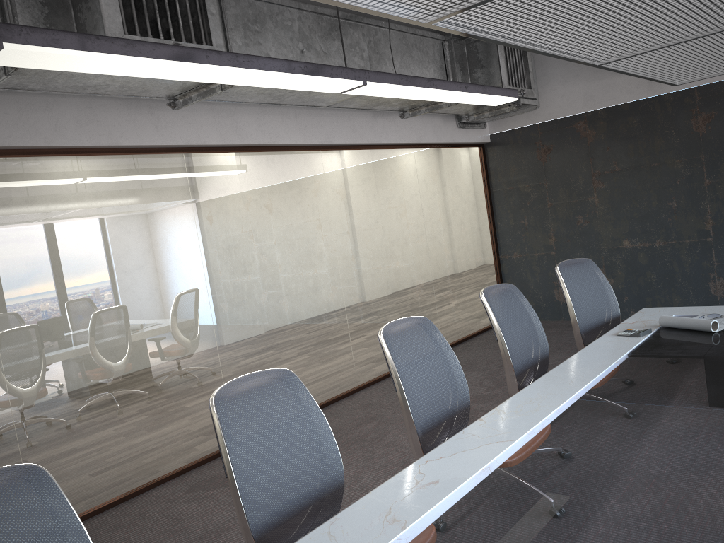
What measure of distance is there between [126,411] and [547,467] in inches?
128

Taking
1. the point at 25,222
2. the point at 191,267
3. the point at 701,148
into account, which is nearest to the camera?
the point at 25,222

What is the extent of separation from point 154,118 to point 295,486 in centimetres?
327

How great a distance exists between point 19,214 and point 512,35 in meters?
3.17

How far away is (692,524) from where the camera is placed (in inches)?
65.1

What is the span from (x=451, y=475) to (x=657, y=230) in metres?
6.00

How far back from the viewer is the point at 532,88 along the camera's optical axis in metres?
6.37

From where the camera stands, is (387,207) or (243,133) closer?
(243,133)

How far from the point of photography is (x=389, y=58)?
17.1 feet

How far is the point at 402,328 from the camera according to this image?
299 centimetres

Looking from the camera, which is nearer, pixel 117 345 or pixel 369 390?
pixel 117 345

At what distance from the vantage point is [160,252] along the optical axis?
15.4 ft

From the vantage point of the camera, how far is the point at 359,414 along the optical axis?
5484 millimetres

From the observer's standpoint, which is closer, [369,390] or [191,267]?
[191,267]

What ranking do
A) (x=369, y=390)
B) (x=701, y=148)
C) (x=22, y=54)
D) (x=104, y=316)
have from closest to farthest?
(x=22, y=54) → (x=104, y=316) → (x=369, y=390) → (x=701, y=148)

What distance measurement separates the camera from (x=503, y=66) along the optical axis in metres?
5.92

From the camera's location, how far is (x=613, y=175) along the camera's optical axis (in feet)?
24.3

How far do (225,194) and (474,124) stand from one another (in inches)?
157

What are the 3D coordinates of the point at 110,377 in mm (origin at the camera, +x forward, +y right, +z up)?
(4334, -1737, -736)

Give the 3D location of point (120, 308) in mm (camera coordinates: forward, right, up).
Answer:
(4422, -1703, -262)

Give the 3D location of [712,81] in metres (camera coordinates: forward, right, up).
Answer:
(6.61, 3.69, 2.00)

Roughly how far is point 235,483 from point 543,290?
6761 millimetres

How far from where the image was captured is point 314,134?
5.84 meters
